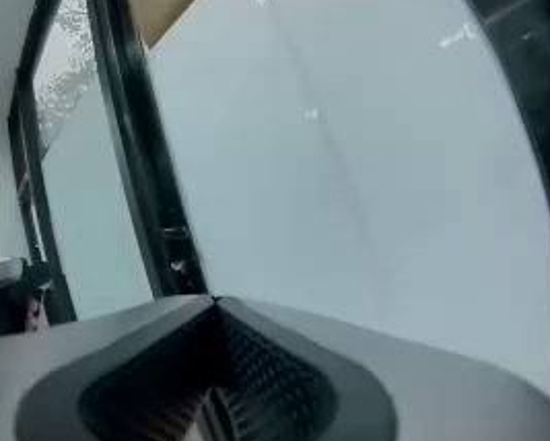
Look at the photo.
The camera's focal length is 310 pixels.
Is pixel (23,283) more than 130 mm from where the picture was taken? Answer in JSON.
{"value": true}

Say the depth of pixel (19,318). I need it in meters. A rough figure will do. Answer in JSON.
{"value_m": 0.30}

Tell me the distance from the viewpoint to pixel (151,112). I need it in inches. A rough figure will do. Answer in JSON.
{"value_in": 29}

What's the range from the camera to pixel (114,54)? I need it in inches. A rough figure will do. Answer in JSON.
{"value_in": 28}

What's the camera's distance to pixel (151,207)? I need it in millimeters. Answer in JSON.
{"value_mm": 758}

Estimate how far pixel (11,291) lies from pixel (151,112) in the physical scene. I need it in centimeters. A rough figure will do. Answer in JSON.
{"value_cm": 58}

